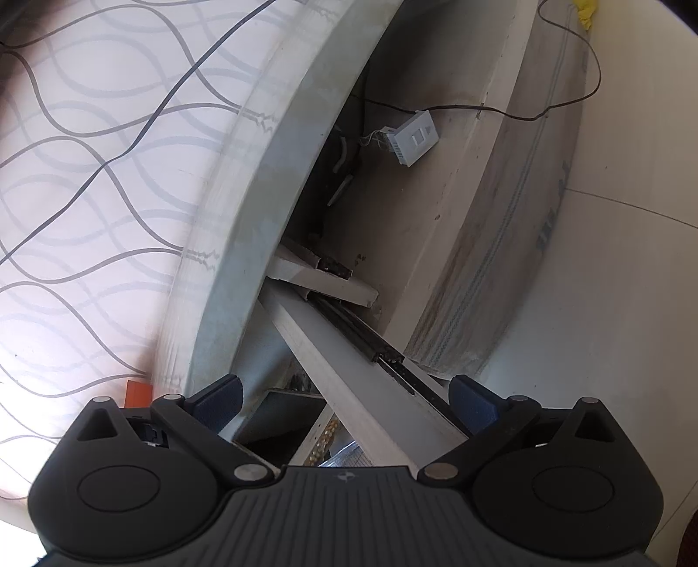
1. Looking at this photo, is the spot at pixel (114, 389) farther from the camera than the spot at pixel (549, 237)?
yes
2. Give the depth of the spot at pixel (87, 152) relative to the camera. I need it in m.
0.349
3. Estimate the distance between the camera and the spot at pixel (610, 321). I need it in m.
0.303
